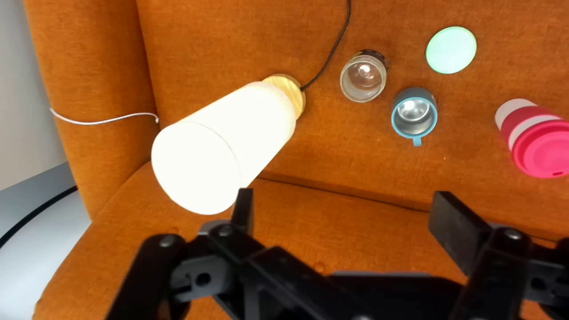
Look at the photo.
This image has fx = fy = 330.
Give me the signed offset of the lid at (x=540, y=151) from the camera along each of the axes x right, y down, z forward, in centimetres. -> (37.6, -1.4, 47.9)
Report the vector from the camera to the white lamp as three numbers in centimetres, with axes x right, y down, z forward. -> (-9.7, -1.7, 45.0)
